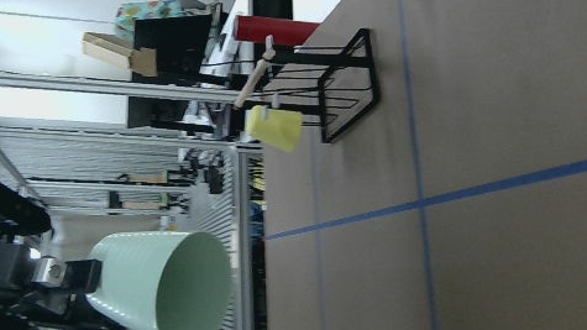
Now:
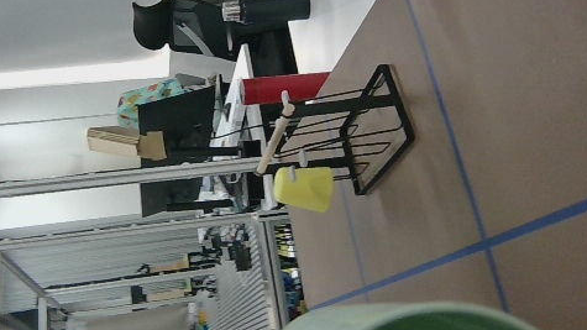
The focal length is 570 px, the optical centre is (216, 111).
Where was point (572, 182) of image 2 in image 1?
[494, 164]
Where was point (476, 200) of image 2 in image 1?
[418, 165]
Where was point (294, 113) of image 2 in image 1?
[274, 58]
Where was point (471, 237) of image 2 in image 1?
[410, 196]
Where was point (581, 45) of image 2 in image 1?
[526, 48]
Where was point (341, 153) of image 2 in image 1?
[316, 102]
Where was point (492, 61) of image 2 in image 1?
[455, 46]
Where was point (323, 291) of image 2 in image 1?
[280, 223]
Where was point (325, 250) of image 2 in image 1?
[287, 186]
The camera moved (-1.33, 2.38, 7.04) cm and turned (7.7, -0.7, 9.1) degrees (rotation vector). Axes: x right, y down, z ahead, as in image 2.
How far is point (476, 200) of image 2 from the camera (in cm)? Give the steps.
Same point in image 1: (418, 165)
Lens distortion: small
With the camera's turn undone = (418, 165) rotated by (-7.7, 0.7, -9.1) degrees = (442, 210)
Shift in x = 442 - 476 = -34 px
Pixels from centre = 442 - 216 = 226 px
Depth = (focal length × move right - pixels from centre × move ahead) / shift = (570 × (-1.33) - 226 × 7.04) / (-34) = (-758.1 - 1591.04) / (-34) = -2349.14 / (-34) = 69.1 cm
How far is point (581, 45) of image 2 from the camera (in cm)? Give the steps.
Same point in image 1: (526, 48)
Lens distortion: small
With the camera's turn undone = (526, 48) rotated by (-7.7, 0.7, -9.1) degrees = (524, 76)
Shift in x = 524 - 581 = -57 px
Pixels from centre = 524 - 216 = 308 px
Depth = (focal length × move right - pixels from centre × move ahead) / shift = (570 × (-1.33) - 308 × 7.04) / (-57) = (-758.1 - 2168.32) / (-57) = -2926.42 / (-57) = 51.3 cm
